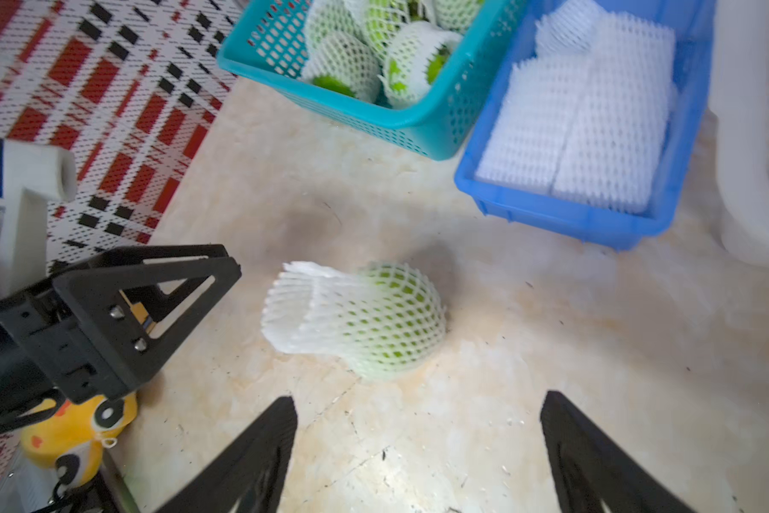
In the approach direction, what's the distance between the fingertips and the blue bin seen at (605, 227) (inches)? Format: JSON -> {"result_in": 3.8}
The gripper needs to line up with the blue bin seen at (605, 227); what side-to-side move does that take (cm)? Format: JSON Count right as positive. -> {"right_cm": 11.2}
